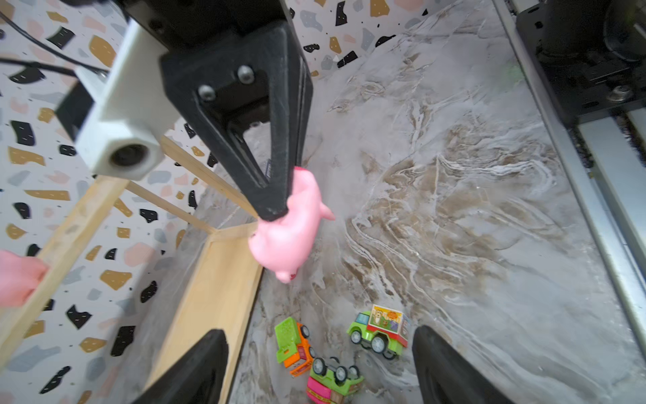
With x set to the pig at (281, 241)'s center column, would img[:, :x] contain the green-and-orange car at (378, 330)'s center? no
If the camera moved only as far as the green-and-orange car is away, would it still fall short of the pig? no
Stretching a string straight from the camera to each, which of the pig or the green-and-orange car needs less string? the pig
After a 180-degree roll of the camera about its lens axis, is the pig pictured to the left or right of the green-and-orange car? right
